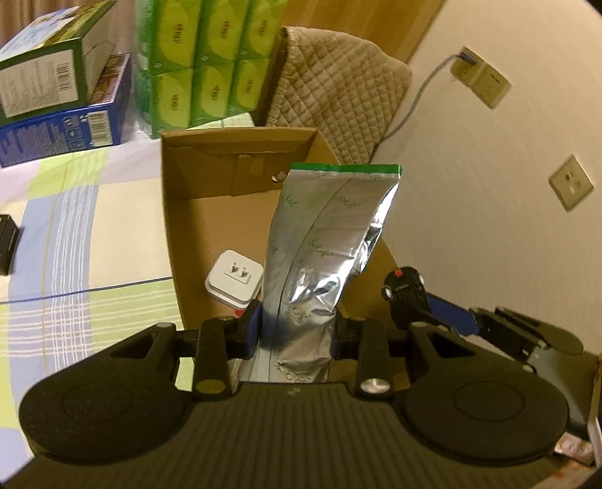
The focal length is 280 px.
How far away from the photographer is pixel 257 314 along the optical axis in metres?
0.127

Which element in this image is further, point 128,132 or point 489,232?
point 489,232

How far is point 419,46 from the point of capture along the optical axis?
0.616 meters

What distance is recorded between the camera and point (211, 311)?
325 millimetres

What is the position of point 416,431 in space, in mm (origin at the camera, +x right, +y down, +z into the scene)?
(25, 39, 44)

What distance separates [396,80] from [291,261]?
2.452ft

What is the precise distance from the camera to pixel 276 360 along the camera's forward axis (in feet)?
0.419

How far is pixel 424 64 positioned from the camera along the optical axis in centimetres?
62.5

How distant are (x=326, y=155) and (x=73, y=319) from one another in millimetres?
394

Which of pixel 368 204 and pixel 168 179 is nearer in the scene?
pixel 368 204

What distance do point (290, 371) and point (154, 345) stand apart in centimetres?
7.1

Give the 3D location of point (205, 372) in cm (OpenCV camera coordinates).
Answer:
(-2.3, 3.5, 6.6)

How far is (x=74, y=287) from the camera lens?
0.278 meters

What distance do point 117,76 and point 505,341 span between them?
645 mm

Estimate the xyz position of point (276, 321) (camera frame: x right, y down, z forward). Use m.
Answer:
(-0.009, 0.039, 0.130)

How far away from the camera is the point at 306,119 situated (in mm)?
664

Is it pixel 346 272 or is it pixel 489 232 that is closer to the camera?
pixel 346 272

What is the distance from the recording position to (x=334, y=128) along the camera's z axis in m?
0.742

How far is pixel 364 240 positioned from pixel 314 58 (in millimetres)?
578

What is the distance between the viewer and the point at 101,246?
1.047 feet

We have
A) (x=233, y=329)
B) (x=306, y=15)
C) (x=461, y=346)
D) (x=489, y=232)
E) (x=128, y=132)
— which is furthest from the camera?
(x=489, y=232)

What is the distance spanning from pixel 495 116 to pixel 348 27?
41.1 cm

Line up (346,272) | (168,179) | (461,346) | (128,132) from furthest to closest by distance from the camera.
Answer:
(128,132) > (168,179) > (346,272) > (461,346)
